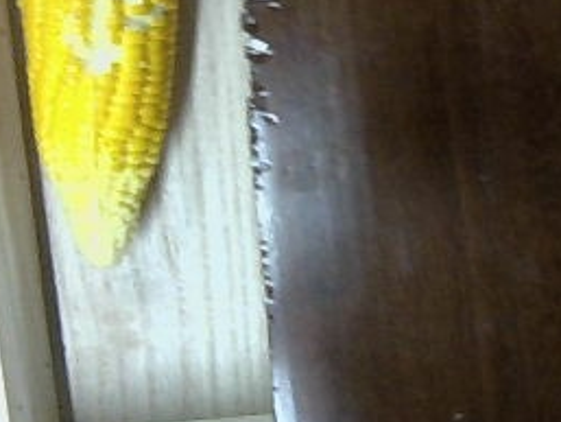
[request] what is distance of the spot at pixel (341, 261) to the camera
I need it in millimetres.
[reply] It's roughly 279 millimetres from the lens.
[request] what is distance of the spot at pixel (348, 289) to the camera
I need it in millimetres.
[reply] It's roughly 280 millimetres from the lens.
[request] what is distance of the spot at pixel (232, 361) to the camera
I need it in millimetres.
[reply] It's roughly 384 millimetres from the lens.
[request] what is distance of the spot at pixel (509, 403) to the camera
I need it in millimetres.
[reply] It's roughly 282 millimetres from the lens.
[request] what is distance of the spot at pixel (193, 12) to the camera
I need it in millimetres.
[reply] It's roughly 356 millimetres from the lens.
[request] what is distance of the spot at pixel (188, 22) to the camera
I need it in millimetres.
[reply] It's roughly 357 millimetres from the lens.
